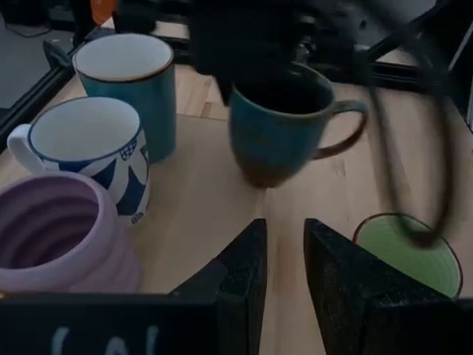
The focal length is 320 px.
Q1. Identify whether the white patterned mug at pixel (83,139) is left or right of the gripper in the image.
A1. For the white patterned mug at pixel (83,139), it's left.

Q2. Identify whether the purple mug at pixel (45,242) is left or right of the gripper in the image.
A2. For the purple mug at pixel (45,242), it's left.

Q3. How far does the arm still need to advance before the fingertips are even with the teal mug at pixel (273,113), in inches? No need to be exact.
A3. Roughly 7 inches ahead of the tips.

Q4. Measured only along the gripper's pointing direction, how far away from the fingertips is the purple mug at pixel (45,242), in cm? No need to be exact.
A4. 11 centimeters more.

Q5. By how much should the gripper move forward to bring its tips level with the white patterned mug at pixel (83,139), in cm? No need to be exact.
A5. It's 14 centimeters.

